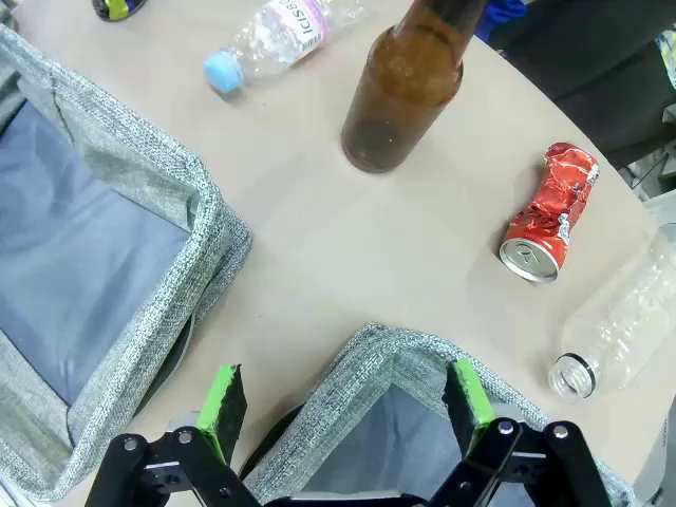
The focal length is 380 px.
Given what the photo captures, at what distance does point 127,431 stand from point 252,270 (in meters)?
0.155

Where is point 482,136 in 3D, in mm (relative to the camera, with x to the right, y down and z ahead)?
(126, -110, 307)

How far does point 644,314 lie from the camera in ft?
1.027

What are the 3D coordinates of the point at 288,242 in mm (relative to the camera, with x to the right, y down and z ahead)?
(-35, -13, 268)

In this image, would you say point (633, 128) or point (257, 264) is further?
point (633, 128)

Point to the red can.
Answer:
(549, 214)

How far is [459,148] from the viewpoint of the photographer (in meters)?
0.301

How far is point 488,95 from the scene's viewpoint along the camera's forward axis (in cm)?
31.7

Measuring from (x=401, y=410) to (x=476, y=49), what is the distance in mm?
341

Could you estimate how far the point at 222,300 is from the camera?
25.7cm

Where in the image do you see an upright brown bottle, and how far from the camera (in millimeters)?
(404, 89), 186 millimeters

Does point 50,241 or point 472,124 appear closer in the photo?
point 50,241

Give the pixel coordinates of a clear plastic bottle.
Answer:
(621, 322)

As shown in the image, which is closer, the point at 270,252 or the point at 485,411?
the point at 485,411

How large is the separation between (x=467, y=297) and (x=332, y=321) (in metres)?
0.106

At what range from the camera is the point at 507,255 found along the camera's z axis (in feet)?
0.924

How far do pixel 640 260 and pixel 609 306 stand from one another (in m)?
0.079

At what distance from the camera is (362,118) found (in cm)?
23.0

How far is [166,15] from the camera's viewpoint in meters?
0.281

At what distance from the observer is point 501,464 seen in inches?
3.21
